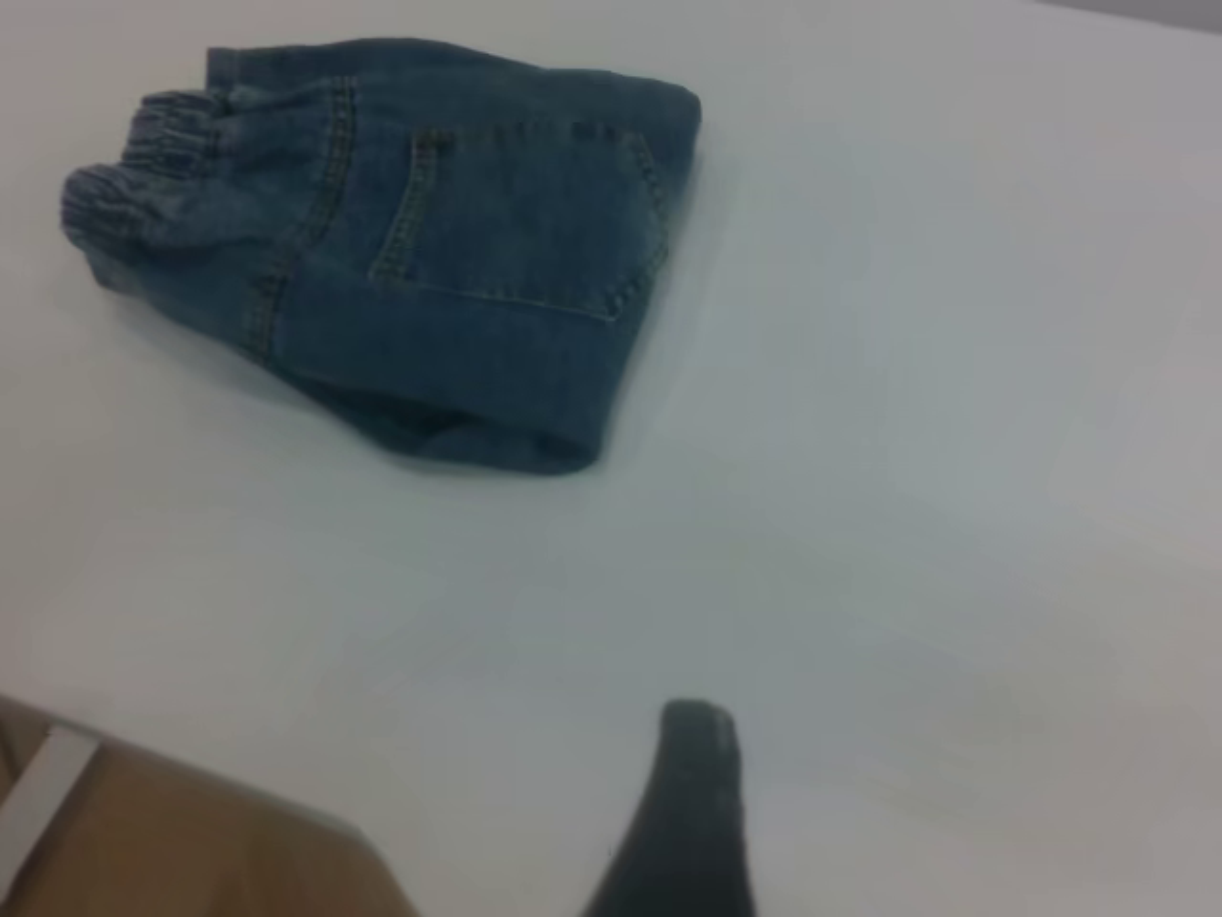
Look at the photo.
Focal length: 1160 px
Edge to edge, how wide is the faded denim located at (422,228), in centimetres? 25.8 centimetres
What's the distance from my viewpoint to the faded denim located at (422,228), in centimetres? 51.7 centimetres
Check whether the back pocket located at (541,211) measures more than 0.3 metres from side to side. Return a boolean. false
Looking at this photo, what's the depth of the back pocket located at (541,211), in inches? 20.8 inches
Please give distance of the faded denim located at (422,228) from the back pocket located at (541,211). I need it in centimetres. 5.4 centimetres
